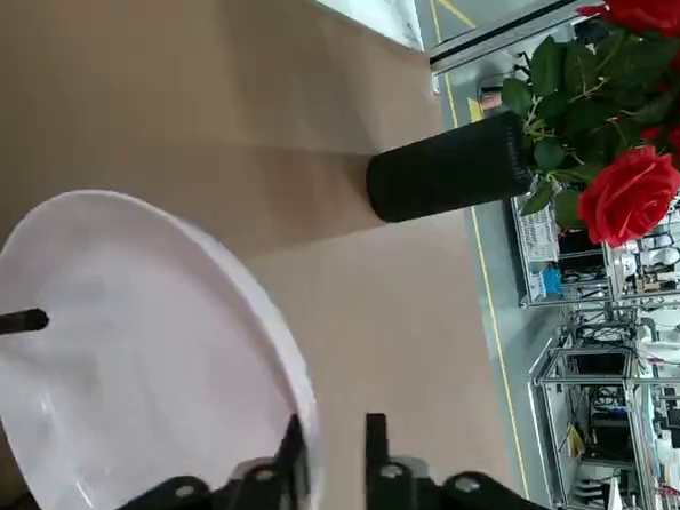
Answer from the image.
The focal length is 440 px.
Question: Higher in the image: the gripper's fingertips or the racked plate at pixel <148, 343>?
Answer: In the image, the racked plate at pixel <148, 343> appears higher than the gripper's fingertips.

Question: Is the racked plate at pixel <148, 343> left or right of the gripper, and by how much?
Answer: 0.08 m to the left or so.

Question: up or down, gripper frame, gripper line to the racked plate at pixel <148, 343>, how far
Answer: Looks like 0.03 m up.

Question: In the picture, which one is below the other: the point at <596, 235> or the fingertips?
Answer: In the picture, the fingertips are below the point at <596, 235>.

